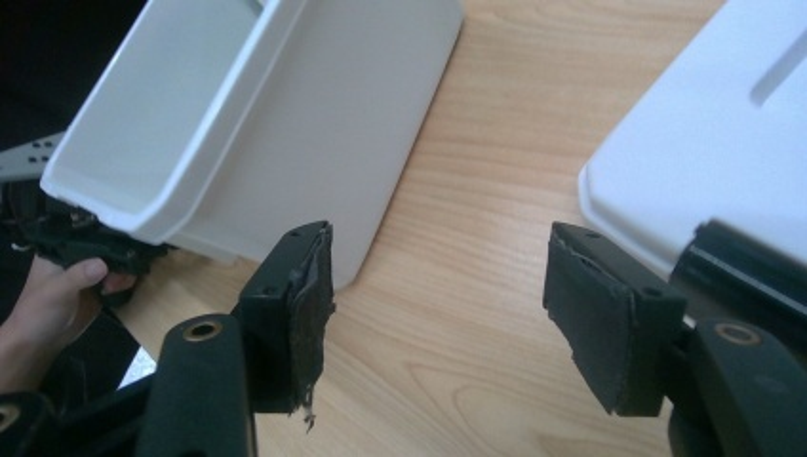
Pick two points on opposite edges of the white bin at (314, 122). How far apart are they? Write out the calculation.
Physical span ≈ 20.4 cm
Edges: (122, 45), (404, 165)
Apparent span = √((404 - 122)² + (165 - 45)²) = 306 px
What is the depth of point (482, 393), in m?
0.191
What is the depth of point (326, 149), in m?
0.207
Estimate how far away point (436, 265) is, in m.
0.229
